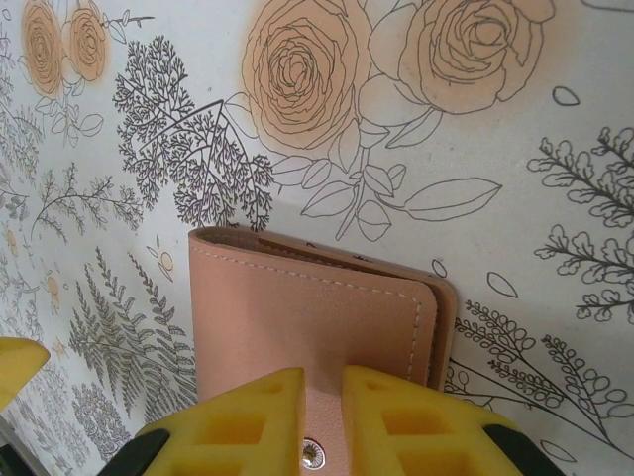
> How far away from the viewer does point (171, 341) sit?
6.3 in.
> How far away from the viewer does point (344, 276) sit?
3.5 in.
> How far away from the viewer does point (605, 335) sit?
2.8 in.
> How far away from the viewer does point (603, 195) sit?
2.6 in.
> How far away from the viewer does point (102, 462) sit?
9.5 in.
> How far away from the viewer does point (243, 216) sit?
4.7 in.
